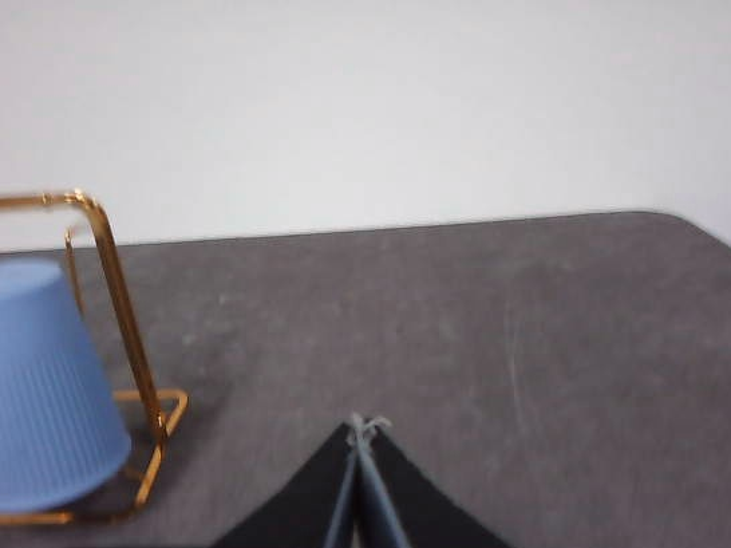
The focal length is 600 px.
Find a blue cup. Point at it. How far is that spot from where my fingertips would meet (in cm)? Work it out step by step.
Where the fingertips would meet: pixel (363, 436), depth ≈ 13.4 cm
Blue cup: pixel (39, 436), depth ≈ 28.7 cm
Ahead = object depth - fingertip depth = 28.7 - 13.4 = 15.3 cm
Right of the fingertips ≈ -15.3 cm
Down from the fingertips ≈ 2.9 cm
Total distance = √(ahead² + right² + down²) = √(15.3² + (-15.3)² + 2.9²) = 21.8 cm
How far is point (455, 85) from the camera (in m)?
0.708
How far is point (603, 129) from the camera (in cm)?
73.1
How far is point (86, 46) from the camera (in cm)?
66.7
